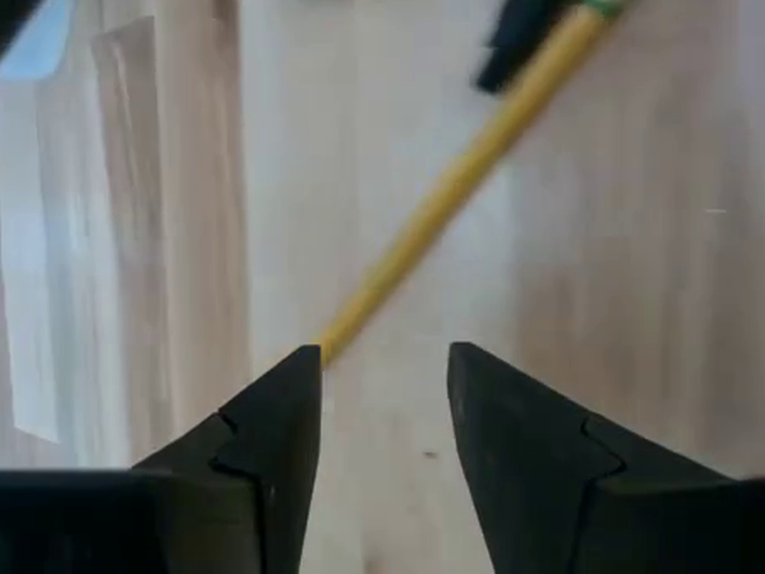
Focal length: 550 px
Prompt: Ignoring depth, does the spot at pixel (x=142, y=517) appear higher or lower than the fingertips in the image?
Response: Lower.

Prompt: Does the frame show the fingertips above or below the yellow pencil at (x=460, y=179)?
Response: Below.

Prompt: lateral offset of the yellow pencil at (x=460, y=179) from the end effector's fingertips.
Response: Right: 22 millimetres.

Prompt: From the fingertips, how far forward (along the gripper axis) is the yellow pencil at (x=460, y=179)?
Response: 49 millimetres.

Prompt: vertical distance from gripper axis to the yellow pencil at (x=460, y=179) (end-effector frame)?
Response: Up: 30 millimetres.

